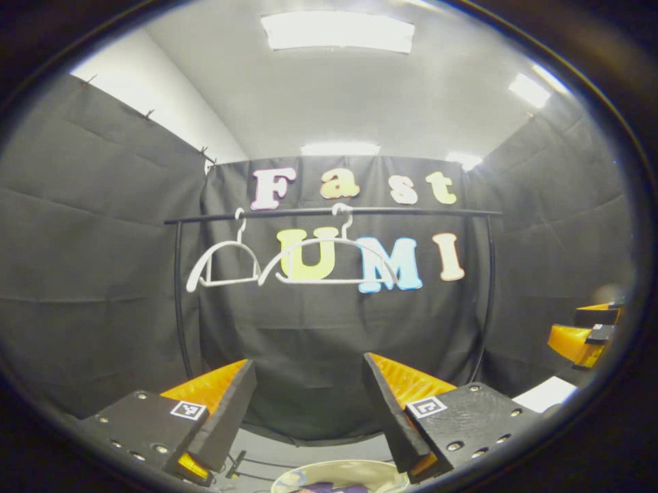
Relative to the camera, is the surface at x=279, y=146 farther off than the surface at x=140, y=203?
[A] Yes [B] No

A

Could you work out the distance between the surface at x=354, y=323 and the surface at x=140, y=203?
[A] 217.3 cm [B] 128.7 cm

B

Compute the depth of the surface at x=300, y=298 in camera coordinates.
[A] 183.1 cm [B] 536.7 cm [C] 313.5 cm [D] 107.0 cm

D

